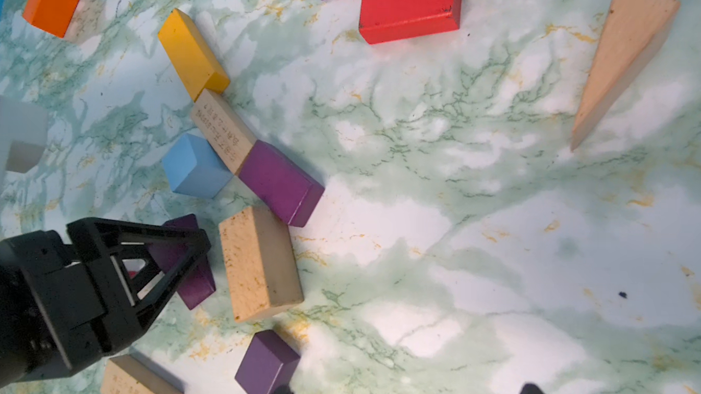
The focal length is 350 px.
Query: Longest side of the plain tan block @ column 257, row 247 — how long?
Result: 6.1 cm
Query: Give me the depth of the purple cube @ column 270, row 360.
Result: 20.5 cm
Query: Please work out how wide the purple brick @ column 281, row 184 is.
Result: 3.1 cm
